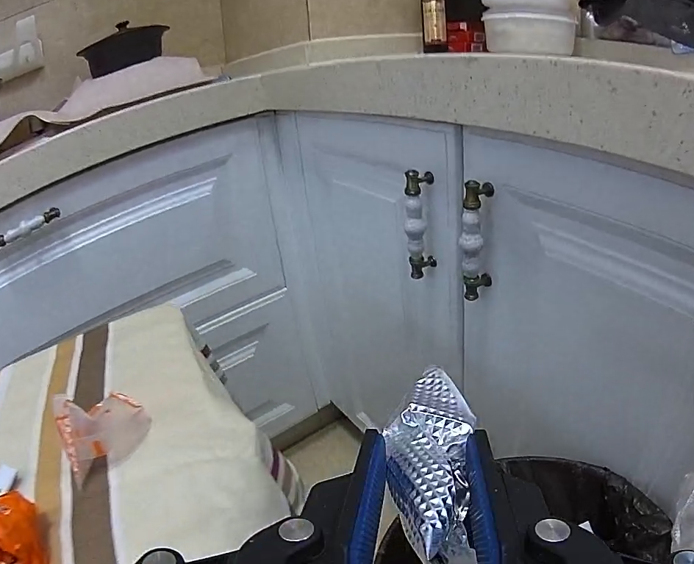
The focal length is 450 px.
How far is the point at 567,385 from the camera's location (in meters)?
0.379

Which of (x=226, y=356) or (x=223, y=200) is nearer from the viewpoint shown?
(x=223, y=200)

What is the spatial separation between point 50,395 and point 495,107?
0.414 metres

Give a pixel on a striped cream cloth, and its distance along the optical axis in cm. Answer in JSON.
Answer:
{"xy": [191, 447], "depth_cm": 23.9}

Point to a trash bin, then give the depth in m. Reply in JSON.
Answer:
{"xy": [617, 498], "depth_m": 0.324}

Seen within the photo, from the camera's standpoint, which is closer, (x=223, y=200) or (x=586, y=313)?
(x=586, y=313)

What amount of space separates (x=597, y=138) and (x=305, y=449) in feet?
2.956

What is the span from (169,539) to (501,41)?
2.784ft

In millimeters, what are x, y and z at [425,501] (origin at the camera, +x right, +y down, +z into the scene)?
(18, 54, 102)

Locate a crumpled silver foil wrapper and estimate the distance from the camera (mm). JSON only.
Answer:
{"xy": [430, 476], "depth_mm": 108}

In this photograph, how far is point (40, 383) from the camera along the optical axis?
0.324 metres

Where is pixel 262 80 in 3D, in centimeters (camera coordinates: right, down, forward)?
(-13.7, -30.7, 63.9)

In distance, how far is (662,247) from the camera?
0.847 feet

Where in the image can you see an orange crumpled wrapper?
(12,543)

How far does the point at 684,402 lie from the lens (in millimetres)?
270

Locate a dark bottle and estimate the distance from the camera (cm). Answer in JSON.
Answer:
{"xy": [435, 2], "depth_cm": 72.1}

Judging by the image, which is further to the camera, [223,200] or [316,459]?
[316,459]

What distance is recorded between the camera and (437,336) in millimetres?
534

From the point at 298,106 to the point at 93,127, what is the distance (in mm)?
289

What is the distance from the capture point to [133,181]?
607 millimetres

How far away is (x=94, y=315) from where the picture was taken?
631 mm

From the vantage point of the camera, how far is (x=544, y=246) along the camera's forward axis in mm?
354

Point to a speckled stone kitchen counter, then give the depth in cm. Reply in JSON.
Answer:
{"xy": [500, 87], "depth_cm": 29.8}
